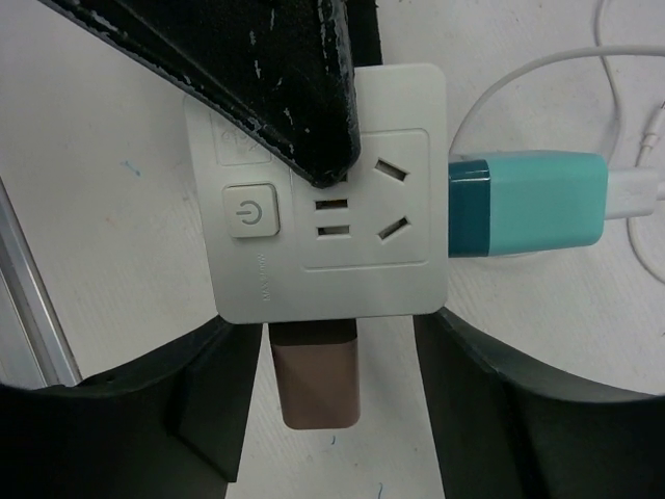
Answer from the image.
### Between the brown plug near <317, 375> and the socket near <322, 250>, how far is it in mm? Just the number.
44

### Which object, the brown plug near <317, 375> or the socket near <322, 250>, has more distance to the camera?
brown plug

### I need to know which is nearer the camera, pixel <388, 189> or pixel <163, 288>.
pixel <388, 189>

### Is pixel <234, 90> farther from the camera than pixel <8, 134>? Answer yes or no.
No

